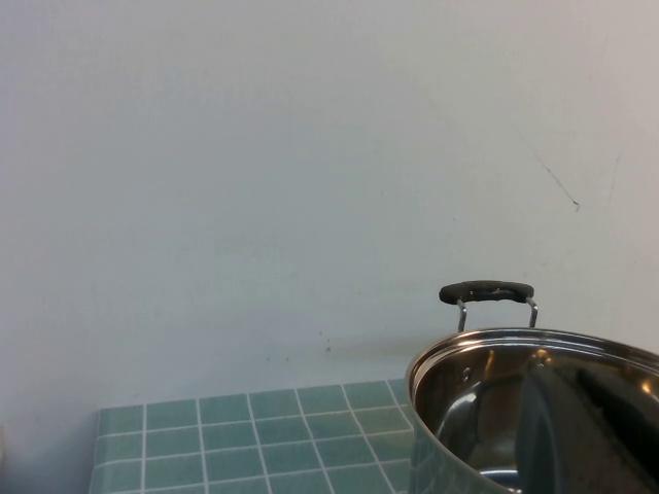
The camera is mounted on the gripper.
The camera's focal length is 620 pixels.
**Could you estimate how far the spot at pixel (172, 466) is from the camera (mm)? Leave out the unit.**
534

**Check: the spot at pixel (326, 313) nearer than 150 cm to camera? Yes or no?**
Yes

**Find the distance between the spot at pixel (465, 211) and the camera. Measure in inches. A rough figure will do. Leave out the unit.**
25

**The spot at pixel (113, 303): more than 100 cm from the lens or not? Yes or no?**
No

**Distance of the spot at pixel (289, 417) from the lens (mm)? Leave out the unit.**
610

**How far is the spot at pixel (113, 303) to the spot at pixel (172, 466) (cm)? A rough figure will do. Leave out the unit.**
16

